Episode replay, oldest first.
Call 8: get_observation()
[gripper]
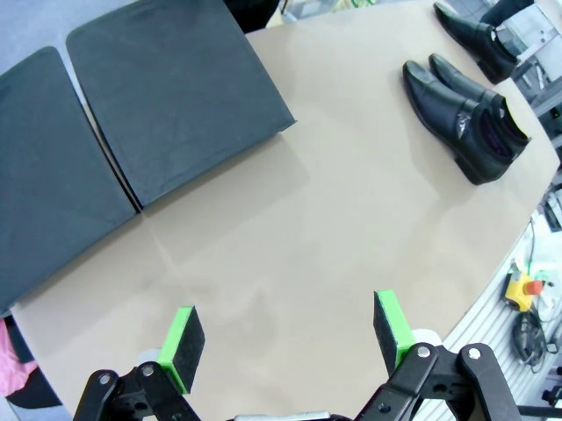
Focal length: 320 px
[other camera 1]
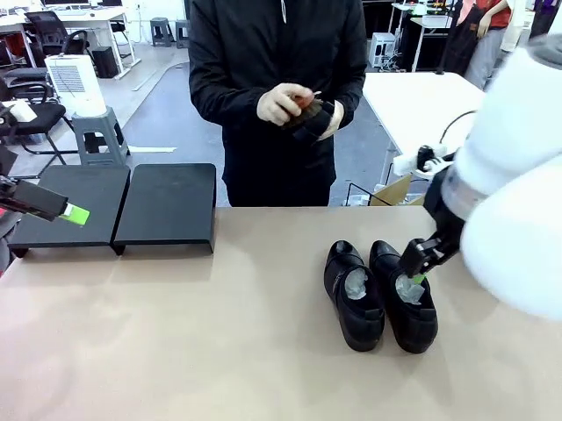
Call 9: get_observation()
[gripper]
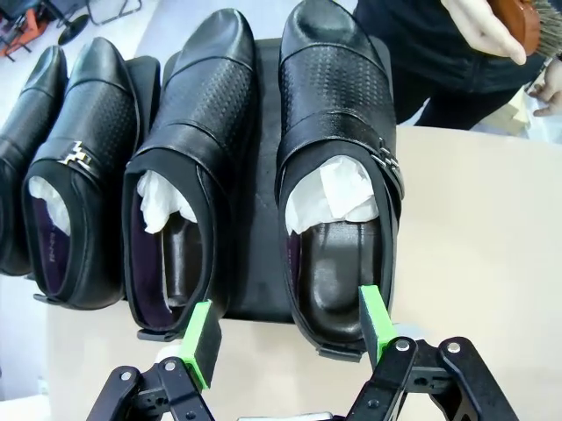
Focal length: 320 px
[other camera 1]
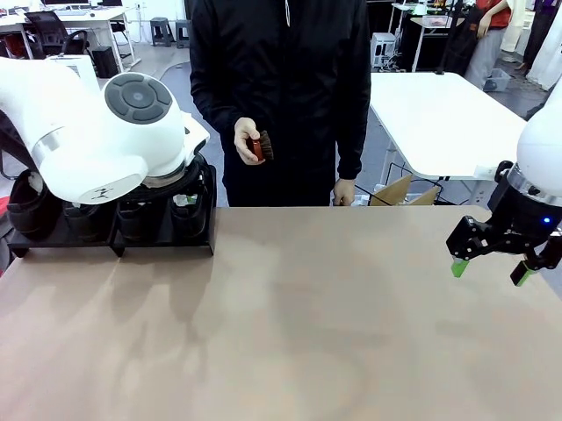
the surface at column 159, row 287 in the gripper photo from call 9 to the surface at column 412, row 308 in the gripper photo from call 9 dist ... 242 millimeters
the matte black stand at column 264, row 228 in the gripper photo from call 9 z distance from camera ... 266 millimeters
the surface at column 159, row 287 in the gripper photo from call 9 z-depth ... 226 millimeters
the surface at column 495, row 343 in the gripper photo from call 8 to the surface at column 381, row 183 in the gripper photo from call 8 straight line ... 531 millimeters
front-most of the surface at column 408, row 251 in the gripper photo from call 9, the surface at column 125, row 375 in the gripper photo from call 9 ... The surface at column 125, row 375 in the gripper photo from call 9
